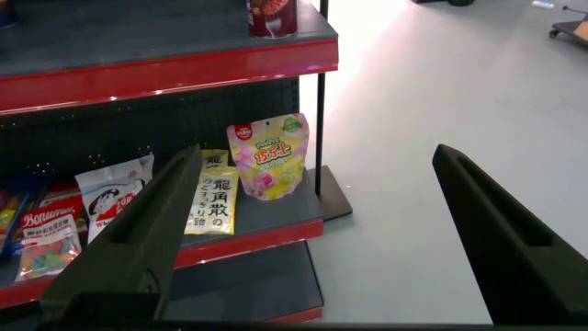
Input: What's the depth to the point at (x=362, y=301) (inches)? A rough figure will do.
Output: 42 inches
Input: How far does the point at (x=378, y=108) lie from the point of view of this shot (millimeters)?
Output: 1863 millimeters
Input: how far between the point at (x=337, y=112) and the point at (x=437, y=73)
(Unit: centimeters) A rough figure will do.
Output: 89 centimeters
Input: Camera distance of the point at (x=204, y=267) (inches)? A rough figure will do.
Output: 40 inches
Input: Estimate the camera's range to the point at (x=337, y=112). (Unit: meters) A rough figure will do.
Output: 1.83 meters
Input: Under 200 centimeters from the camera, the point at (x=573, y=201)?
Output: yes
